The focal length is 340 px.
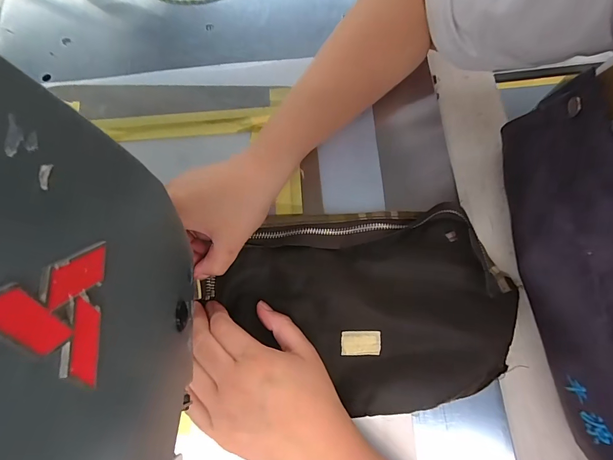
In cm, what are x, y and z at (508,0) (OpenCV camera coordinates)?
(13.8, -15.7, 23.2)

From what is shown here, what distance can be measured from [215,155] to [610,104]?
0.296m

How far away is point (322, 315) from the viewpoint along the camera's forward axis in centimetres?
27.7

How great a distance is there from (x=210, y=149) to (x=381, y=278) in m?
0.200

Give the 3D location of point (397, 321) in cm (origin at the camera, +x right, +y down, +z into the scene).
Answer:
(7.1, 7.2, 26.5)

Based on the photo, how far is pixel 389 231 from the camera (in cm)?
28.7

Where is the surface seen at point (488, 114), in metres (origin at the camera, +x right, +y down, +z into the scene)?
(0.187, -0.118, 0.346)

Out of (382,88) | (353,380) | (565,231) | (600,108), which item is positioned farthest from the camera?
(382,88)

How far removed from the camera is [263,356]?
0.229m

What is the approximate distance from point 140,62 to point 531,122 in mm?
372

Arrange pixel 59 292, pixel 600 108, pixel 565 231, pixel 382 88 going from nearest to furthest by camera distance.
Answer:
pixel 59 292, pixel 600 108, pixel 565 231, pixel 382 88

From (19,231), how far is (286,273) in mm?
216

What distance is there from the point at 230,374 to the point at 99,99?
11.73 inches

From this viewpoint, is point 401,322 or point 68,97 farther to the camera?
point 68,97

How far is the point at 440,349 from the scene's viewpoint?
0.253 meters

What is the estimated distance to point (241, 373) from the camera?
22.2 centimetres

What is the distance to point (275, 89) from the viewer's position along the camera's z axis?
339mm

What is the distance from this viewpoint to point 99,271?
9.1 cm

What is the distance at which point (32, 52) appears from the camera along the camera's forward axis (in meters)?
0.356

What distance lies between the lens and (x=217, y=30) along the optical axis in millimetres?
363

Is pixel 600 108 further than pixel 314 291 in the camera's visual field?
No

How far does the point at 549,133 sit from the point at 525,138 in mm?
21
